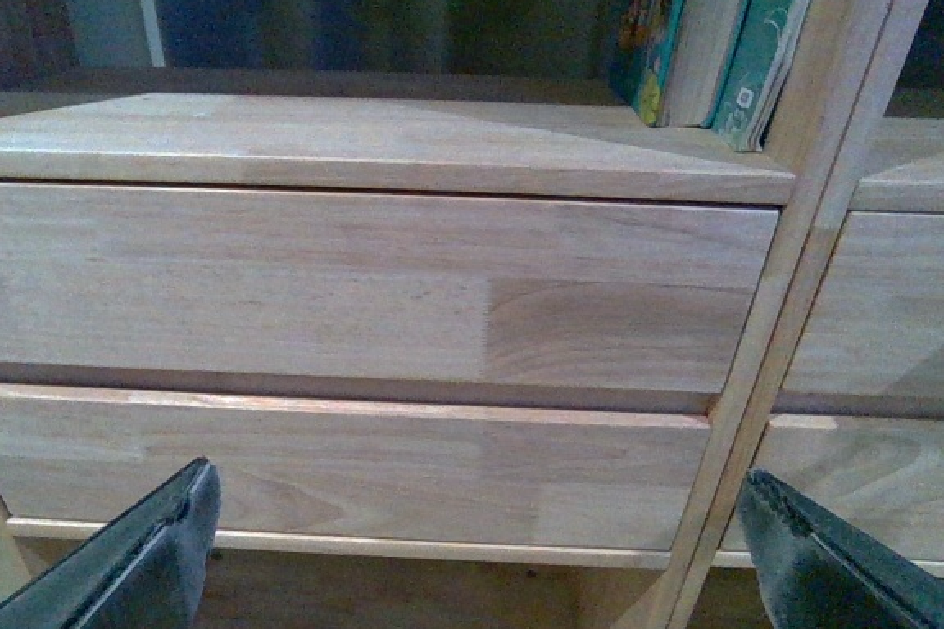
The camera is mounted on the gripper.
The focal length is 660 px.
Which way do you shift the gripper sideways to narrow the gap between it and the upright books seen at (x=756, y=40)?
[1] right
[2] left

1

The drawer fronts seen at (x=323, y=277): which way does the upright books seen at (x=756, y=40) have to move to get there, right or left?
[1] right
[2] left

2

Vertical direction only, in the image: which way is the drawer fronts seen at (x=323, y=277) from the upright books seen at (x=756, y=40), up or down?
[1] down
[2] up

1

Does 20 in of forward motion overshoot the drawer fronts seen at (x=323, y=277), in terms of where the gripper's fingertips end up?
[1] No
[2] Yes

2

